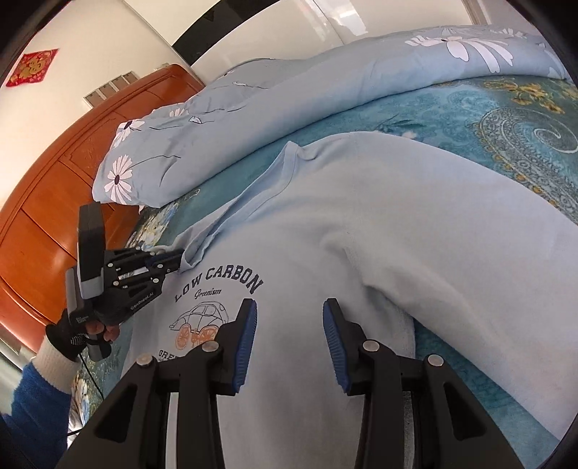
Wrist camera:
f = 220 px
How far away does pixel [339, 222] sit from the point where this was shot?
Its depth is about 15.8 cm.

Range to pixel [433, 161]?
It's about 13.5 cm away.

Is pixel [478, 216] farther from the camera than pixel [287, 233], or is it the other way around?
Pixel [287, 233] is further away.

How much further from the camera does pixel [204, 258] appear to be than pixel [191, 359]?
About 18.7 cm.

